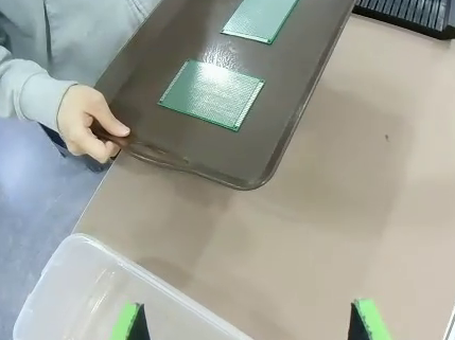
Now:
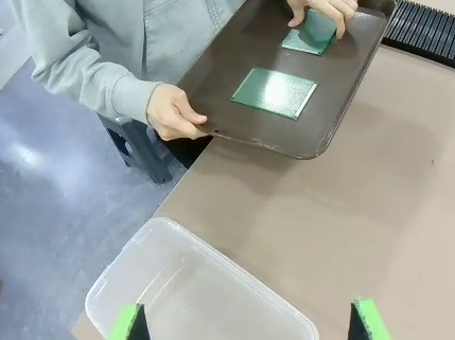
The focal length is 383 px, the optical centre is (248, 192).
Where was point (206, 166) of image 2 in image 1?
[130, 163]
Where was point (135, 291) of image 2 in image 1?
[64, 314]
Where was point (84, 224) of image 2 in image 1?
[27, 223]
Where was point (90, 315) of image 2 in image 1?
out of view
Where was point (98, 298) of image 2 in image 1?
[24, 329]
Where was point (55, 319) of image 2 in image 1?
[11, 327]
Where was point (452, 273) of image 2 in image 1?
[419, 265]
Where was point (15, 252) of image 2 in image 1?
out of view
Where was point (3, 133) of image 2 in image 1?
out of view
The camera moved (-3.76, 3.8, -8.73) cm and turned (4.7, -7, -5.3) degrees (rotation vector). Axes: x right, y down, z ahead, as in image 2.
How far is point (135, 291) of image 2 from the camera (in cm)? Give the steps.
Same point in image 1: (64, 314)
Lens distortion: too large to triangulate
Depth by eye: about 63.1 cm
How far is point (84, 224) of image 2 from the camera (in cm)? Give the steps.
Same point in image 1: (27, 223)
Lens distortion: too large to triangulate
Depth by eye: about 181.8 cm
